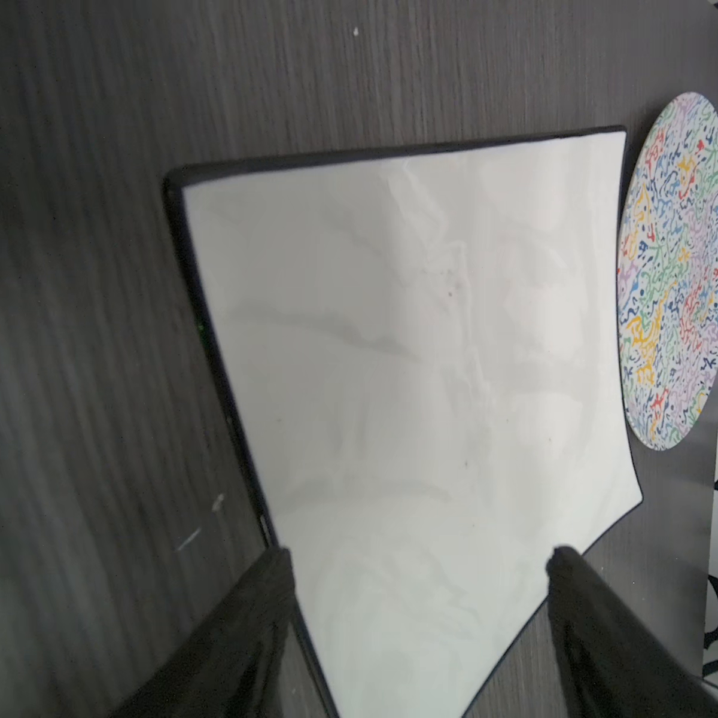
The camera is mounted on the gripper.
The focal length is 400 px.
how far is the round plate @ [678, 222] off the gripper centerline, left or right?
Right: 207 mm.

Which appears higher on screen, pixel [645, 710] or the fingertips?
The fingertips.

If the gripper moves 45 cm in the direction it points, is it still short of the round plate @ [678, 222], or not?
No.

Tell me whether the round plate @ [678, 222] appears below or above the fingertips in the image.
Above.

